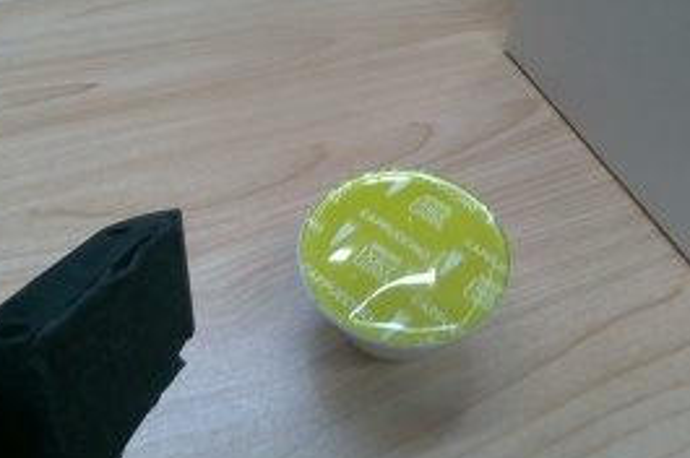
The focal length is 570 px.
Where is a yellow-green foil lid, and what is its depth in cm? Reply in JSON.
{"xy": [404, 256], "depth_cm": 13.9}
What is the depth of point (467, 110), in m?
0.229
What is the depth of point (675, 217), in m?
0.190
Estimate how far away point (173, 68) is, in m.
0.227
